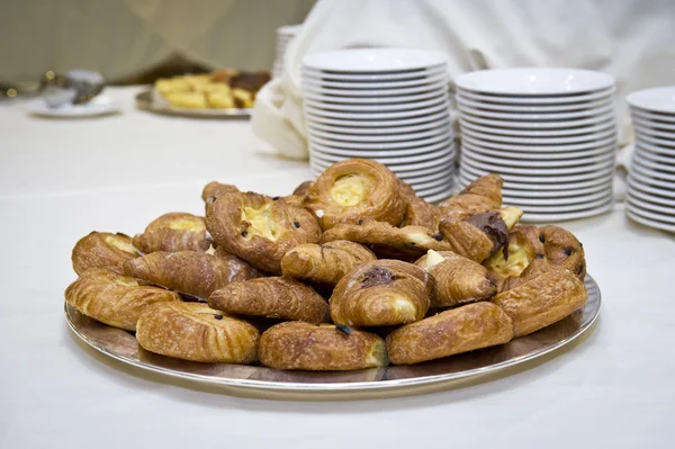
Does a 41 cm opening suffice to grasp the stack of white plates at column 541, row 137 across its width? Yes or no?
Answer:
yes
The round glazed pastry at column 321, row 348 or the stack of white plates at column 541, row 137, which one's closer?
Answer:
the round glazed pastry
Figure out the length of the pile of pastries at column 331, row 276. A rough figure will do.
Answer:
41 cm
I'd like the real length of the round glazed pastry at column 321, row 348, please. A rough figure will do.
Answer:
9 cm
